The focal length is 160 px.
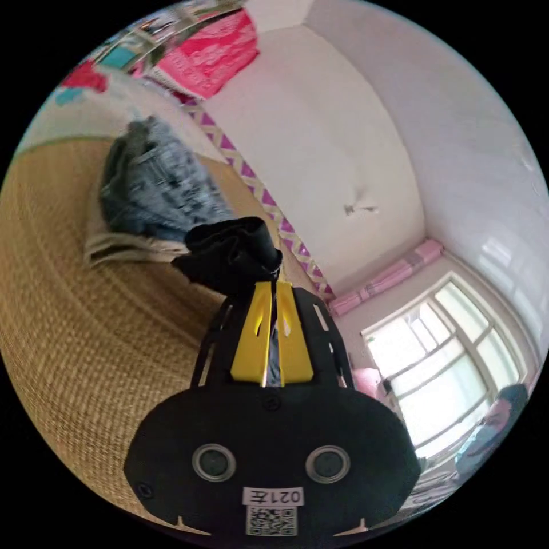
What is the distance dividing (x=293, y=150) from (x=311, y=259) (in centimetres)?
207.3

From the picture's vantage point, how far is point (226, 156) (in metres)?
2.102

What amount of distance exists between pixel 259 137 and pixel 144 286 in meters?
2.830

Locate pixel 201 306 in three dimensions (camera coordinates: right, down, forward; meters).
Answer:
(-0.233, 0.083, 0.459)

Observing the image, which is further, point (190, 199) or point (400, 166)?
point (400, 166)

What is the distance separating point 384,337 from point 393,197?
2.853 meters

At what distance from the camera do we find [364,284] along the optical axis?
3.473m

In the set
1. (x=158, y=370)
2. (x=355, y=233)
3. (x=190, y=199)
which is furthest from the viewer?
(x=355, y=233)

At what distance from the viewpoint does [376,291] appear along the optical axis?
10.569 feet

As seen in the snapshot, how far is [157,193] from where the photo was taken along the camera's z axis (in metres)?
0.286

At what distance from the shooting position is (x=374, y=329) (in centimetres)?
292.9

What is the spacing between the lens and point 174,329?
34.0 cm

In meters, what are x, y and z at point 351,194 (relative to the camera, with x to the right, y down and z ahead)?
(1.367, -1.548, 2.546)

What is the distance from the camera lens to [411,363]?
2069 mm

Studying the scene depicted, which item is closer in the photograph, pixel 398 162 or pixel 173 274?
pixel 173 274

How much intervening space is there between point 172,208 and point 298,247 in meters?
2.853

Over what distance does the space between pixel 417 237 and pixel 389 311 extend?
2.015 meters

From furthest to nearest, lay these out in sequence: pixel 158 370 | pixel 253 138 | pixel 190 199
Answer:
pixel 253 138, pixel 190 199, pixel 158 370

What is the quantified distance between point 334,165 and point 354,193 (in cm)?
64.1

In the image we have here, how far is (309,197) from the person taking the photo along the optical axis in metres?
2.601

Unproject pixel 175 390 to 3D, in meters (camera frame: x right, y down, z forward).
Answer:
(-0.219, 0.239, 0.254)

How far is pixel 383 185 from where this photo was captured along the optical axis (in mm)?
2381

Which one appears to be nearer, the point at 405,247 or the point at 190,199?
the point at 190,199
